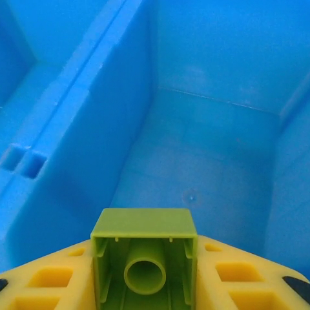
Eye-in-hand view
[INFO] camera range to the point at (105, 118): 155mm
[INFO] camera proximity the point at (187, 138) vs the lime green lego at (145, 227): the lime green lego at (145, 227)
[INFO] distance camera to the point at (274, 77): 218mm
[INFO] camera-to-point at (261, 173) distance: 221mm
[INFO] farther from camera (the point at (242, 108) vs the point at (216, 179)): the point at (242, 108)
